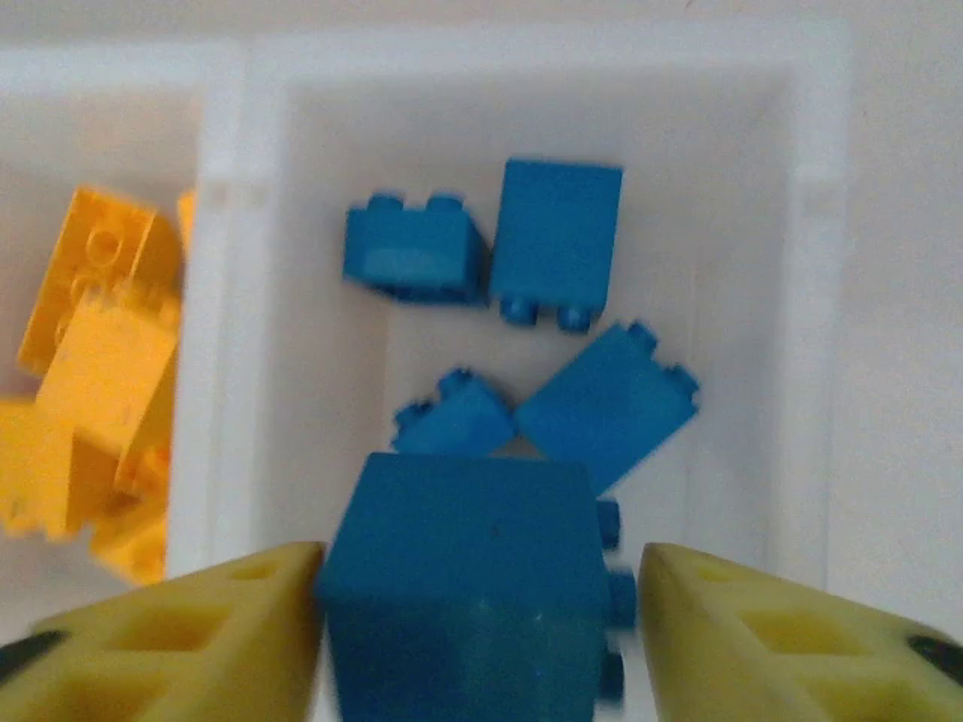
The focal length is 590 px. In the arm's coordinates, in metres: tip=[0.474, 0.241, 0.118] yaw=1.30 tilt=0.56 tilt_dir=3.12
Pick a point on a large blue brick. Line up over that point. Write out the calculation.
Large blue brick: at (467, 587)
Going straight down, the gripper lands at: (487, 572)
Offset right in the picture: about 0.000 m
Offset up in the picture: about 0.003 m
Picture right, in the arm's axes = (cos(yaw), sin(yaw)) = (cos(1.30), sin(1.30)) = (0.267, 0.964)
Picture up, in the arm's axes = (-sin(yaw), cos(yaw)) = (-0.964, 0.267)
Move = offset right * picture right + offset up * picture up = 0.000 * (0.267, 0.964) + 0.003 * (-0.964, 0.267) = (-0.003, 0.001) m
Target = tip + move = (0.474, 0.241) + (-0.003, 0.001) = (0.471, 0.242) m
Length of the move = sqrt((-0.003)^2 + 0.001^2) = 0.003 m
Lined up to begin with (within 0.02 m)? 0.003 < 0.02, so yes
